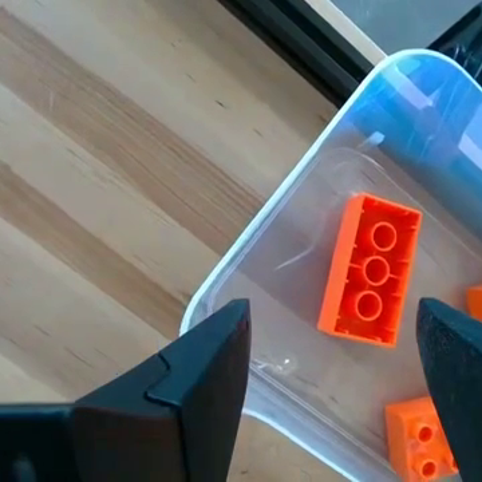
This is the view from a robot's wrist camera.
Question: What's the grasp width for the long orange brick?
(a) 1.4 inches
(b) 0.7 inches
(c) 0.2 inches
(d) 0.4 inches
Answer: a

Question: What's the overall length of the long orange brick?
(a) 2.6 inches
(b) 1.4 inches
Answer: a

